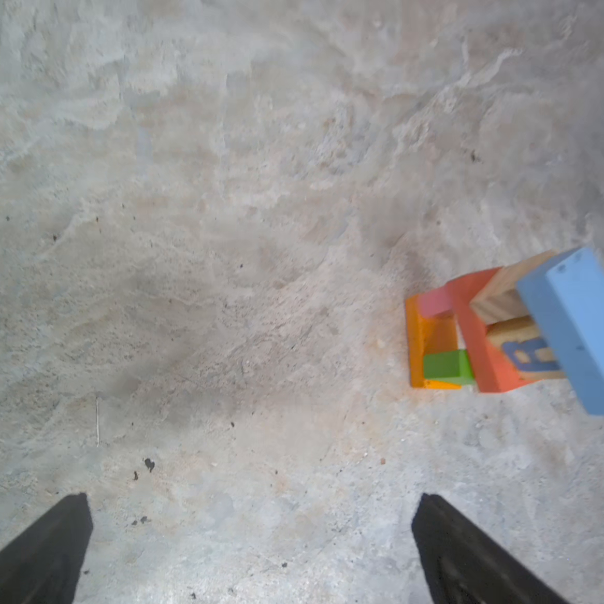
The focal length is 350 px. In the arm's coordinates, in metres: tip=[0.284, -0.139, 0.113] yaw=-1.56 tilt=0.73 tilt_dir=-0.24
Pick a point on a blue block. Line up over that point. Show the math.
Blue block: at (567, 294)
Going straight down, the gripper lands at: (207, 457)
Error right in the image ≈ 0.131 m
Error up in the image ≈ 0.067 m
Image right, in the arm's axes = (cos(yaw), sin(yaw)) = (cos(-1.56), sin(-1.56)) = (0.011, -1.000)
Image up, in the arm's axes = (-sin(yaw), cos(yaw)) = (1.000, 0.011)
Move = error right × image right + error up × image up = 0.131 × (0.011, -1.000) + 0.067 × (1.000, 0.011) = (0.068, -0.130) m
Target = tip + move = (0.284, -0.139) + (0.068, -0.130) = (0.352, -0.269) m
Length of the move = √(0.068² + (-0.130)²) = 0.147 m
Lined up before moving (within 0.02 m)? 0.147 ≥ 0.02, so no
